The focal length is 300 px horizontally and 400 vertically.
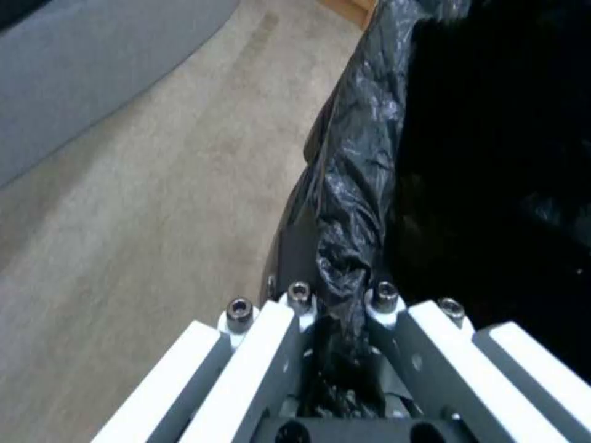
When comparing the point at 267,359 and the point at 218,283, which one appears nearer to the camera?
the point at 267,359

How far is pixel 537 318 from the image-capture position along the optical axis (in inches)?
7.81

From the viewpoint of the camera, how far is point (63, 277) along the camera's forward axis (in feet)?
1.407

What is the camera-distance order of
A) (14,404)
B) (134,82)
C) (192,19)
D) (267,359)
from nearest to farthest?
(267,359) → (14,404) → (134,82) → (192,19)

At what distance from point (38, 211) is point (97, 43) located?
0.222 meters

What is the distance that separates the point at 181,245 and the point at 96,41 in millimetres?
285

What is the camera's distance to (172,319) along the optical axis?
1.488 feet

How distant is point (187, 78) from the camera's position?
69.6 centimetres

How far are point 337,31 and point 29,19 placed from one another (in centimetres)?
88.6

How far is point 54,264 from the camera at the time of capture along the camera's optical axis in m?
0.432

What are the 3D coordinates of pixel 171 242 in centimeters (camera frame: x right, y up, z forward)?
(-21.2, -2.8, 50.7)

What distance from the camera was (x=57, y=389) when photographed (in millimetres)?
371

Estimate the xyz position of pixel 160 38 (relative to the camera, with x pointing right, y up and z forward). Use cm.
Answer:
(-28.0, 28.1, 61.2)

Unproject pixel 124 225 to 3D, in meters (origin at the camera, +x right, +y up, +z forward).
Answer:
(-0.285, -0.006, 0.493)

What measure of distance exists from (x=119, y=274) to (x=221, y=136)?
0.984 ft

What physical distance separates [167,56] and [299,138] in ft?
1.066

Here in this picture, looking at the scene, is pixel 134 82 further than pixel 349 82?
Yes

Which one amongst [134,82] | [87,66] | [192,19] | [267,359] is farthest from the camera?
[192,19]

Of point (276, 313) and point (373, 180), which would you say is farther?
point (373, 180)

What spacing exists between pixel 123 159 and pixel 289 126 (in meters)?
0.369

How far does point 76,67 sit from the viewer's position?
470mm

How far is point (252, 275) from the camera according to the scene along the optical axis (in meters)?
0.530

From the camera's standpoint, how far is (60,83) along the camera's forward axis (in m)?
0.457
